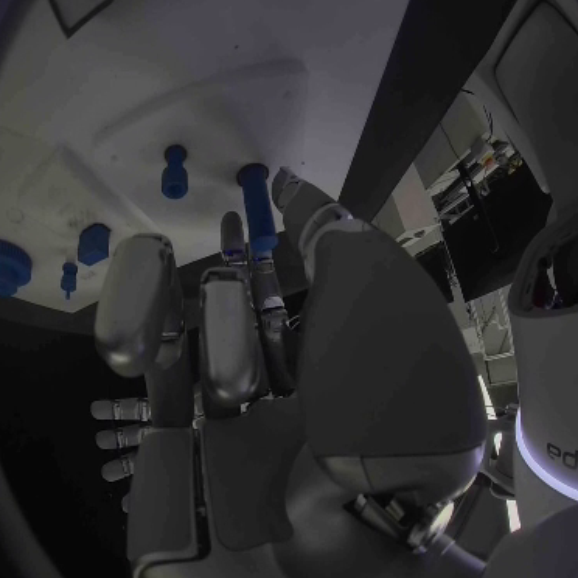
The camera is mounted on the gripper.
Looking at this photo, what's the depth of the upright blue peg located at 257,205?
Answer:
4.4 inches
What's the camera's distance to pixel 247,98?
Answer:
3.1 inches
What's the extra depth of pixel 364,176 beyond pixel 173,170?
Answer:
3.9 inches
Compute the depth of pixel 264,185 in camera coordinates.
Answer:
4.6 inches
What's the depth to pixel 280,103?
Answer:
3.4 inches
Distance from camera to pixel 212,194: does it exceed 10 inches?
Answer:
nope
camera to pixel 266,196 distance pls
Answer:
4.5 inches
